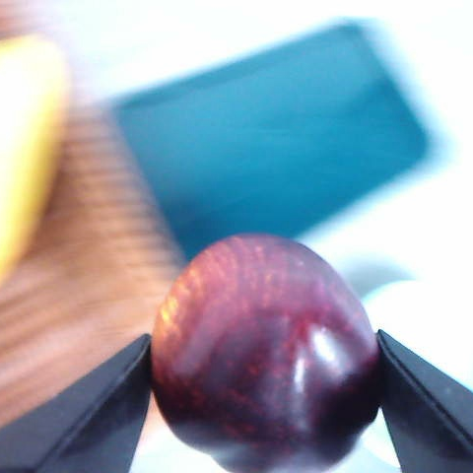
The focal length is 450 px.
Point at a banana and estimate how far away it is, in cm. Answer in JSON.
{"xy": [7, 89], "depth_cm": 24.6}
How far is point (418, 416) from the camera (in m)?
0.092
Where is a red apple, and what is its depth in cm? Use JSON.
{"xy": [265, 350], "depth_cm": 9.3}
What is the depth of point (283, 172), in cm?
35.6
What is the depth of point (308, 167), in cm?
36.3
